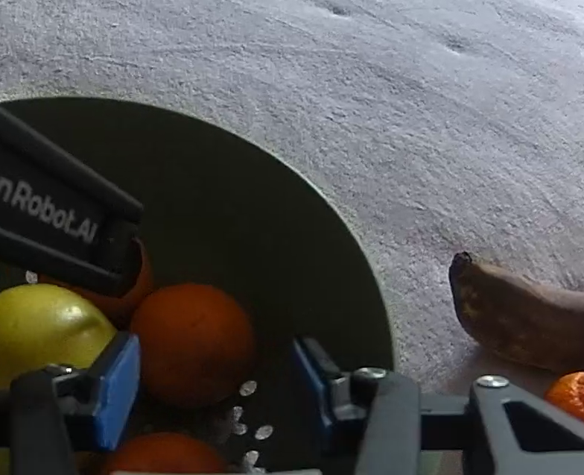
**Question:** How far away from the viewer does point (359, 294) sit (meters)? Number only.
**Answer:** 0.169

**Question:** Now determine: point (331, 268) or point (446, 107), which is farther from the camera?
**Answer:** point (446, 107)

**Question:** I wonder if point (547, 233) is further away from the camera than point (146, 112).
**Answer:** yes

**Question:** quick q: point (27, 74) under 0.8 m from the cam?
**Answer:** yes

**Question:** Measure the straight-line distance from point (359, 294) to point (547, 233). In meters, please. Number only.
**Answer:** 0.179

**Question:** distance from camera to point (566, 148) (meters)? Number only.
**Answer:** 0.353

